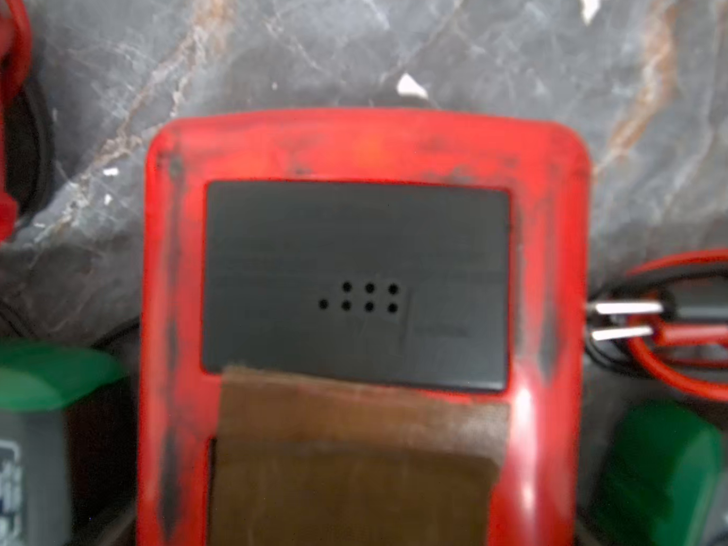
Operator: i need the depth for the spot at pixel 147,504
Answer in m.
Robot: 0.059 m
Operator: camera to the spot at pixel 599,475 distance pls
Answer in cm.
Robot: 9.7 cm
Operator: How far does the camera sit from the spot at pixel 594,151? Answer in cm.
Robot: 9.1 cm
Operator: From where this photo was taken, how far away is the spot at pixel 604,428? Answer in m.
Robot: 0.096 m
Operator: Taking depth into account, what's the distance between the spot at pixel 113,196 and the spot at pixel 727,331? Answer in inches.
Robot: 5.9 in
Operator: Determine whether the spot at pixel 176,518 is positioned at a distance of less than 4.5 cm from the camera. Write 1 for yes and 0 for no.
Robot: 0
